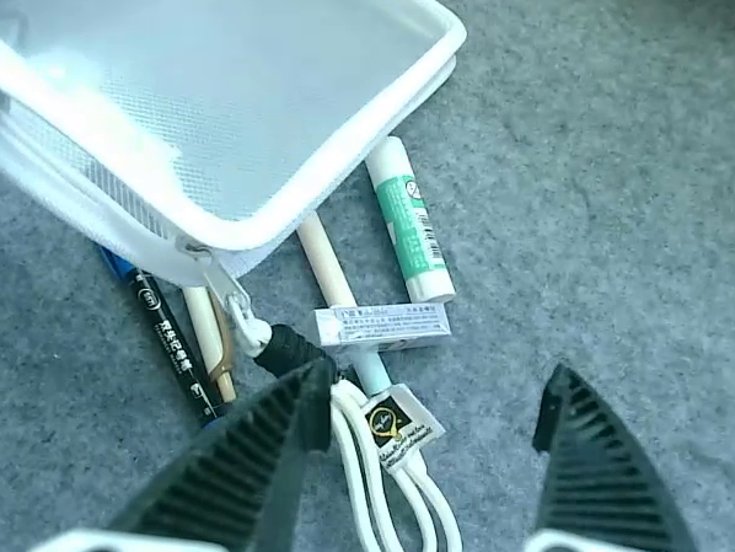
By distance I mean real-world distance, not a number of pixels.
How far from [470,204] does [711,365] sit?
134 millimetres

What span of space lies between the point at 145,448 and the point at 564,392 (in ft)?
0.594

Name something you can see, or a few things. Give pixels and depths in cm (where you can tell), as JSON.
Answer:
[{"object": "dark pen", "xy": [170, 339], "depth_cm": 23.5}, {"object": "beige pencil", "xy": [323, 262], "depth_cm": 24.6}, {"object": "coiled white cable", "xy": [391, 499]}, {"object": "white label", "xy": [382, 323], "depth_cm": 22.8}, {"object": "green-and-white glue stick", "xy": [409, 223], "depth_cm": 24.8}]

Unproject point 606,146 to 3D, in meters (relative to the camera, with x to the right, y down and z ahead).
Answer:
(0.123, -0.066, 0.283)

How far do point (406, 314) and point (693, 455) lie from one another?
14.2cm

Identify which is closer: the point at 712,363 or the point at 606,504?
the point at 606,504

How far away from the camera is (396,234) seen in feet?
0.818

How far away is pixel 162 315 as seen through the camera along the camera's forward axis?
0.783ft

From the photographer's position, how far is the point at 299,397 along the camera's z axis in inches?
4.51

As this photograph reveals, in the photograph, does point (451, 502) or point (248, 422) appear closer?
point (248, 422)

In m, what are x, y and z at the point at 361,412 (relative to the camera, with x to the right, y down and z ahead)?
(-0.002, 0.054, 0.221)

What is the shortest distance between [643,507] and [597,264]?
0.200 m

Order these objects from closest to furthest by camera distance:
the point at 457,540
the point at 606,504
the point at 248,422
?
the point at 606,504 → the point at 248,422 → the point at 457,540

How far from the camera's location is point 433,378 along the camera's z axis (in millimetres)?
246

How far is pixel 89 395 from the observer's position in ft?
0.768

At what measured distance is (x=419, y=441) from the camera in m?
0.227

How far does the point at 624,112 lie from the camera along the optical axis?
29.0 centimetres

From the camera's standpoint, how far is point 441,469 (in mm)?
234
